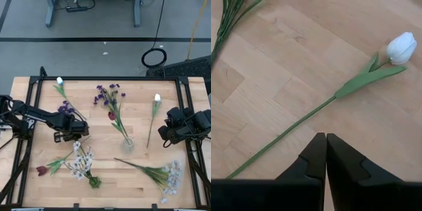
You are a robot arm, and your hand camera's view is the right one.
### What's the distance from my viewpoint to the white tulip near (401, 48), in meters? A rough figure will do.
about 0.26 m

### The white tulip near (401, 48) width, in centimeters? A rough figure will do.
about 4 cm

